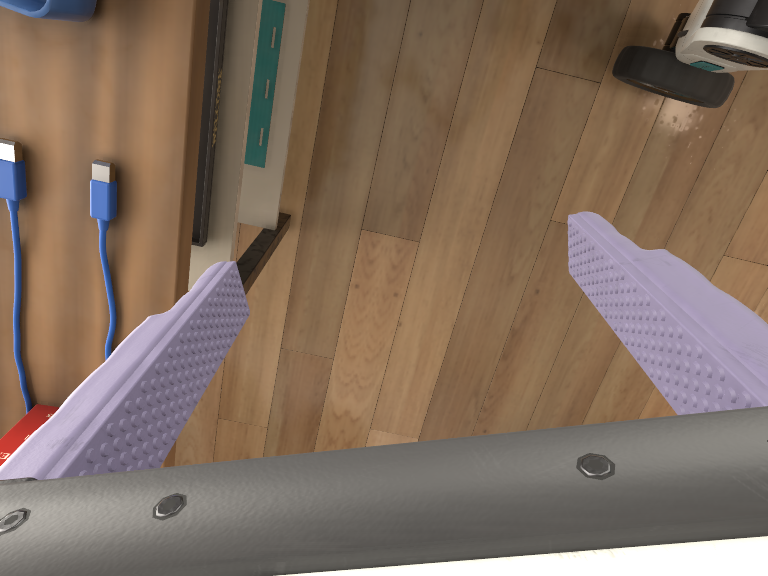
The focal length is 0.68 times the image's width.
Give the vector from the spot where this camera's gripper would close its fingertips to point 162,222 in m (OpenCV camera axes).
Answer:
(-0.169, -0.039, 0.176)

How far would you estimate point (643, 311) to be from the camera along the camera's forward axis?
0.135m

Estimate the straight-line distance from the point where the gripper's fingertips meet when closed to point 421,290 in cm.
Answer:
109.3

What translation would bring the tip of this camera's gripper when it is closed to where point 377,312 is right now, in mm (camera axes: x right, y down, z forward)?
(-23, 70, 1118)

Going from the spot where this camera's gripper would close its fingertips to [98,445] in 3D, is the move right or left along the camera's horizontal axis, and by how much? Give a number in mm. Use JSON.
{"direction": "left", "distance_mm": 69}

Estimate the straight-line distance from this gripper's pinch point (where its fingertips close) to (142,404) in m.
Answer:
0.109

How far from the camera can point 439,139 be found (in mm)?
1150

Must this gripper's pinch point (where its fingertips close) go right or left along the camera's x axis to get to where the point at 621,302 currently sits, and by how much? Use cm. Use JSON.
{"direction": "right", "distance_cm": 6.1}

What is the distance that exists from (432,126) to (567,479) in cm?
113.8

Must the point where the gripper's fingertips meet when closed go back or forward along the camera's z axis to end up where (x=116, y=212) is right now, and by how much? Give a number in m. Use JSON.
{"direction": "forward", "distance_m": 0.173}

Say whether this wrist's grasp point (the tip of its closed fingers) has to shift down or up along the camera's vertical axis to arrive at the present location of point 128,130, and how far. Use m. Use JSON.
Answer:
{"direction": "up", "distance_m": 0.099}

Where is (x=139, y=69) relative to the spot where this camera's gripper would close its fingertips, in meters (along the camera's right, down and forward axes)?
(-0.166, -0.134, 0.134)

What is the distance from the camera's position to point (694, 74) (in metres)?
0.893

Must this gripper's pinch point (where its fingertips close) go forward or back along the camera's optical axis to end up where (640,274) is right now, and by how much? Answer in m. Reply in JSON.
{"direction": "back", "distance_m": 0.066}

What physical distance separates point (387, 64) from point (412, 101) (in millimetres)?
90

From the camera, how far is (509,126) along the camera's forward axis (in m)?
1.135

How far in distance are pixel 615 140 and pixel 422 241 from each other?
0.473m

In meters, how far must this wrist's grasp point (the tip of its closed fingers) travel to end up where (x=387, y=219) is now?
1.030

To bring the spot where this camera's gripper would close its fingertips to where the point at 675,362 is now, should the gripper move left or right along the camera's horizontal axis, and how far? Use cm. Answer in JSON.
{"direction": "right", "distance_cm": 6.0}

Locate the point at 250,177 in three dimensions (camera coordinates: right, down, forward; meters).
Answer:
(-0.270, -0.224, 1.065)
